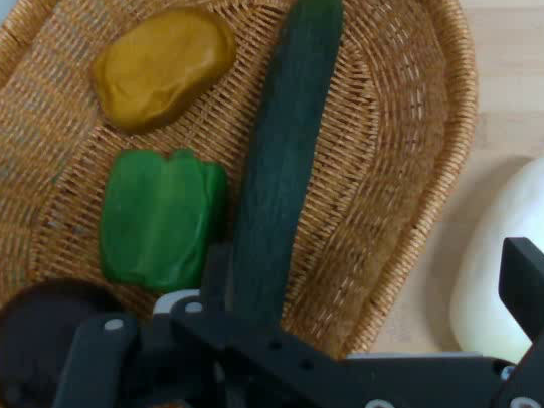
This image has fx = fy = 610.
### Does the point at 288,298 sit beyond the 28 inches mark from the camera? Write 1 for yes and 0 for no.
0

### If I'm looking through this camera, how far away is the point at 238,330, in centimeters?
About 12.2 centimeters from the camera.

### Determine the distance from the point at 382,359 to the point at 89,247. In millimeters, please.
Somewhere around 301 millimeters.

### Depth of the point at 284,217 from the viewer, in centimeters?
33.3 centimeters or so.

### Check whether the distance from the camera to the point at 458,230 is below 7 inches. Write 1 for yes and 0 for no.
0

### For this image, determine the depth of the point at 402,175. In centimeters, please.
Maybe 36.9 centimeters.

